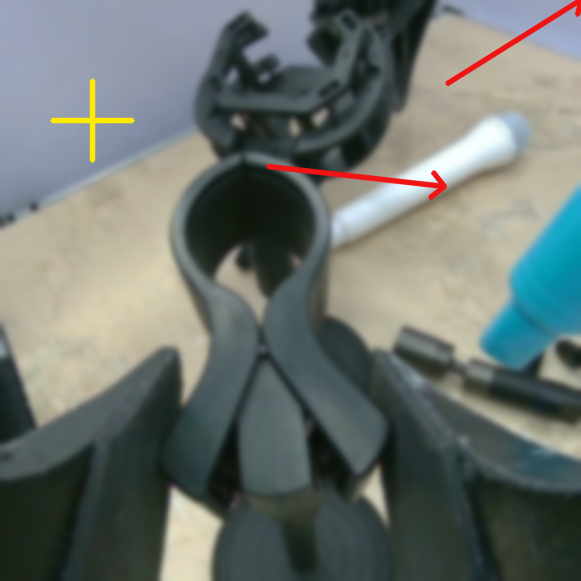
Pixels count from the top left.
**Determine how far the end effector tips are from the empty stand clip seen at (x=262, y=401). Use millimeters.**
33

